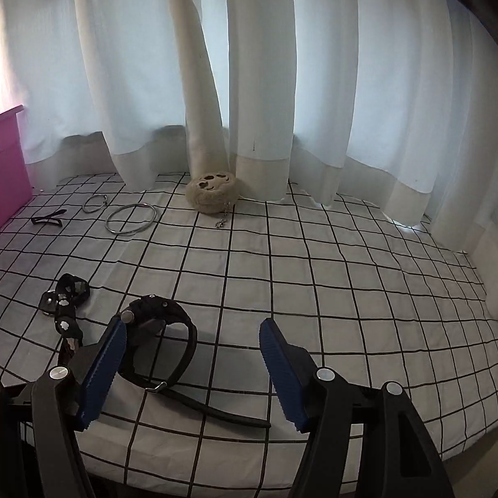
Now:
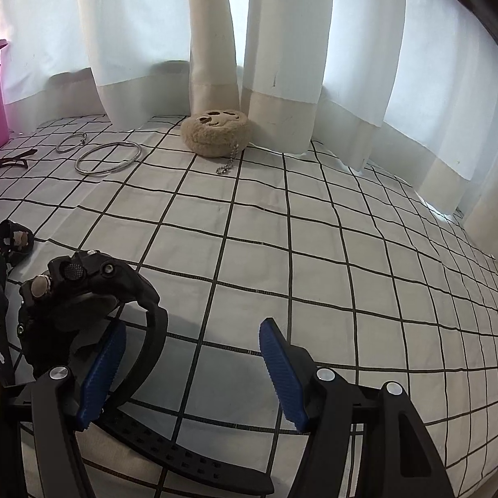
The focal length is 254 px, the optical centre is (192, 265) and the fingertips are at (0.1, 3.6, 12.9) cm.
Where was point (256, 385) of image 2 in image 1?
[255, 367]
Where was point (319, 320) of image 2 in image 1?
[293, 325]
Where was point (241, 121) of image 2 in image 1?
[231, 183]
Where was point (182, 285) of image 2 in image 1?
[201, 311]
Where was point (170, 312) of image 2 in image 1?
[197, 328]
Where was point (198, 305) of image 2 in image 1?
[212, 322]
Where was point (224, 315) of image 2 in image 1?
[230, 327]
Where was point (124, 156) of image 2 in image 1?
[144, 217]
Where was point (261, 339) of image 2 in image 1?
[261, 338]
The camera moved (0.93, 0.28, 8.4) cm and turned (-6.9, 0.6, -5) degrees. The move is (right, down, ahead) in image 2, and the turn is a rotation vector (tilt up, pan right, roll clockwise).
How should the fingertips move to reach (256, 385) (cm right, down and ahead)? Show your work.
Match in image 1: (255, 367)
Lens distortion: large, but it has little effect on this depth
Corrected for the turn = (255, 367) rotated by (6.9, -0.6, 5) degrees = (242, 337)
Disparity in y = 337 - 385 = -48 px
Pixels from centre = 337 - 265 = 72 px
Depth = (focal length * move down - pixels from centre * move ahead) / disparity = (254 * 0.28 - 72 * 8.4) / (-48) = (71.12 - 604.8) / (-48) = -533.68 / (-48) = 11.1 cm
Right of the camera ~ 3.1 cm
Down from the camera ~ 5.9 cm
Offset = (right, down, depth) - fingertips = (3.1, 5.9, 11.1) - (0.1, 3.6, 12.9) = (3.0, 2.3, -1.8) cm
Between the fingers? maybe
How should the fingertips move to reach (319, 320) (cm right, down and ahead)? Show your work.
Match in image 1: (293, 325)
Lens distortion: too large to triangulate
Depth ~ 13.5 cm
Right of the camera ~ 7.5 cm
Down from the camera ~ 3.3 cm
Offset = (right, down, depth) - fingertips = (7.5, 3.3, 13.5) - (0.1, 3.6, 12.9) = (7.4, -0.3, 0.6) cm
Between the fingers? no
